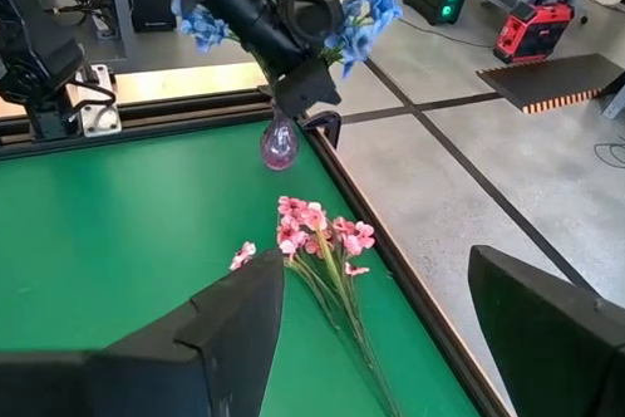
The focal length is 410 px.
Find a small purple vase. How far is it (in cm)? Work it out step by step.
Location: (277, 140)
Opposite edges: (264, 134), (299, 146)
Size in pixels = √((299 - 264)² + (146 - 134)²) = 37 px
True size ≈ 5.8 cm
Distance = focal length · true size / size in pixels = 410 · 5.8 / 37 = 64.3 cm
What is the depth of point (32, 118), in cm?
55.5
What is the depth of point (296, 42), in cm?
45.1
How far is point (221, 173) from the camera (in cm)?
61.1
